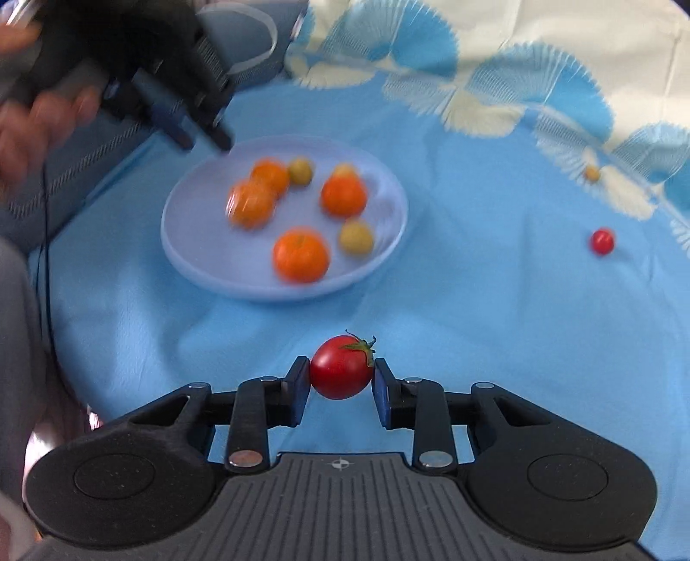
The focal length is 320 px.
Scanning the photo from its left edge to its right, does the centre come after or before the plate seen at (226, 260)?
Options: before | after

after

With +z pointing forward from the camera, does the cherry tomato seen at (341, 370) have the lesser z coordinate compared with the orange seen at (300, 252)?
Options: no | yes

yes

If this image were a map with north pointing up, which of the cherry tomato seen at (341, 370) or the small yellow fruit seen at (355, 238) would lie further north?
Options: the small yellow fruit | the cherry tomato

the small yellow fruit

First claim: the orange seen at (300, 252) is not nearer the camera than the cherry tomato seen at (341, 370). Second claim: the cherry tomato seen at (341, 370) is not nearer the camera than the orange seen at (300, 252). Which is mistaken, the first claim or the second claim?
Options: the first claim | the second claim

the second claim

